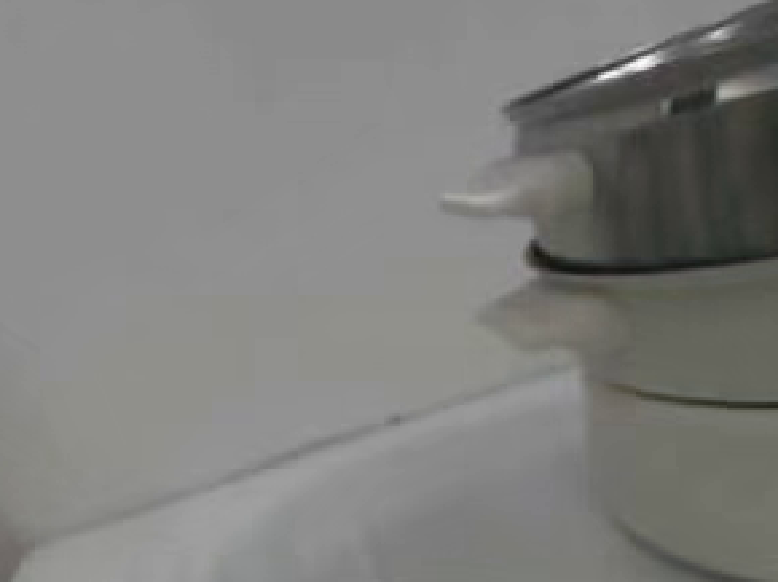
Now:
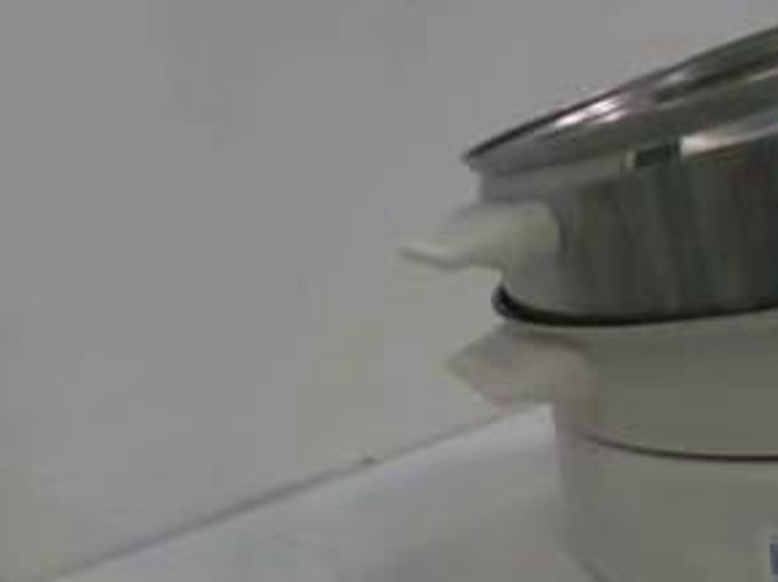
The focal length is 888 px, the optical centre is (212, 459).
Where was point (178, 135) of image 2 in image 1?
[215, 90]
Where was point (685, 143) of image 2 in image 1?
[721, 90]
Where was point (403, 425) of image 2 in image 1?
[432, 383]
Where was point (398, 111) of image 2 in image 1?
[435, 68]
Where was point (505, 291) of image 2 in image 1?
[537, 243]
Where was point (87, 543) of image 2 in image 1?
[118, 494]
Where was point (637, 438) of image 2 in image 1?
[664, 386]
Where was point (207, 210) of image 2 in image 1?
[243, 166]
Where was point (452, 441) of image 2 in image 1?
[480, 400]
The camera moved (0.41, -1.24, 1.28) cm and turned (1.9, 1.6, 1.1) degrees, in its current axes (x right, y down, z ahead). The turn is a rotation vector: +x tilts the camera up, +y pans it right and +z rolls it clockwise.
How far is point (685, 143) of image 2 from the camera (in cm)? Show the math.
In image 1: (721, 90)
Lens distortion: small
Without the rotation = (721, 90) rotated by (-1.9, -1.6, -1.1) degrees = (676, 120)
Parallax in y = 120 − 143 = -23 px
Pixels from centre = 120 − 459 = -339 px
Depth = (focal length × move down − pixels from centre × move ahead) ÷ parallax = (888 × (-1.24) − (-339) × 1.28) ÷ (-23) = (-1101.12 − (-433.92)) ÷ (-23) = -667.2 ÷ (-23) = 29.0 cm
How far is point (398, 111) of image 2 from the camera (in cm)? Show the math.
In image 1: (435, 68)
Lens distortion: small
Without the rotation = (435, 68) rotated by (-1.9, -1.6, -1.1) degrees = (399, 101)
Parallax in y = 101 − 111 = -10 px
Pixels from centre = 101 − 459 = -358 px
Depth = (focal length × move down − pixels from centre × move ahead) ÷ parallax = (888 × (-1.24) − (-358) × 1.28) ÷ (-10) = (-1101.12 − (-458.24)) ÷ (-10) = -642.88 ÷ (-10) = 64.3 cm
